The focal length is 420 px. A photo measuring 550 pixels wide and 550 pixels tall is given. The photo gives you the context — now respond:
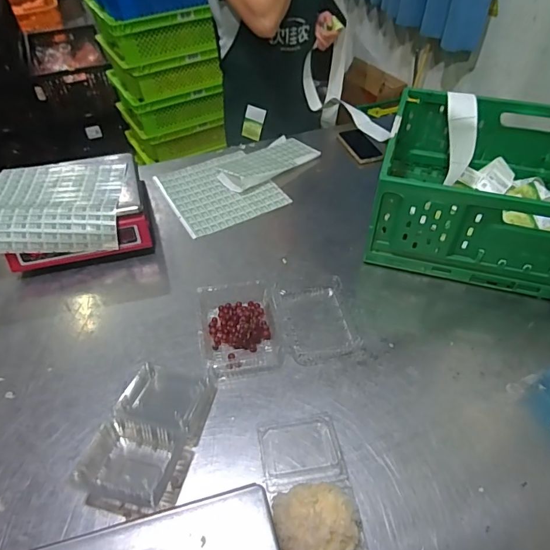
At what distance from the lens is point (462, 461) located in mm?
624

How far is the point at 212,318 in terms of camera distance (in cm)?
82.1

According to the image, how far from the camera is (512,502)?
57.6 cm

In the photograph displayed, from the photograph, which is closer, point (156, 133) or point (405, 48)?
point (156, 133)

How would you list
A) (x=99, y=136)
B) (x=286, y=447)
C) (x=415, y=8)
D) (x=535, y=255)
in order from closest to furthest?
(x=286, y=447)
(x=535, y=255)
(x=415, y=8)
(x=99, y=136)

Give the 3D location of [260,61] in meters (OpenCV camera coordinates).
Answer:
(-0.038, -0.607, 1.288)

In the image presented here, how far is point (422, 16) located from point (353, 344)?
1.736 metres

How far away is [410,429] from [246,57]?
3.669 feet

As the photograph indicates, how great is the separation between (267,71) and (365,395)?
1.018 m

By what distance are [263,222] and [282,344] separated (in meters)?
0.363

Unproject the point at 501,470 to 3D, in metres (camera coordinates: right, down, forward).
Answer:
(0.357, 0.309, 0.615)

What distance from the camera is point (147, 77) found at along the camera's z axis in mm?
1783

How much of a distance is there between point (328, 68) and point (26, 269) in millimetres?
1062

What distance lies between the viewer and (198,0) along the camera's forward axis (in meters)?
1.726

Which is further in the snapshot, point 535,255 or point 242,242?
point 242,242

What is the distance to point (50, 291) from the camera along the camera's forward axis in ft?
2.883

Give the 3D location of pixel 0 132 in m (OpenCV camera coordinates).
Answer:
(-1.266, -0.643, 2.048)

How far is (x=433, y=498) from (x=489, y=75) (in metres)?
1.771

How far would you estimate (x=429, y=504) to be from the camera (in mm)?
583

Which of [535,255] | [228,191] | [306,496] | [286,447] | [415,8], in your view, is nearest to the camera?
[306,496]

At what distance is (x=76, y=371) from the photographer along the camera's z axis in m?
0.747

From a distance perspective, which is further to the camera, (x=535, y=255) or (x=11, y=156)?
(x=11, y=156)

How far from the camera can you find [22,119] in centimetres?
206.8
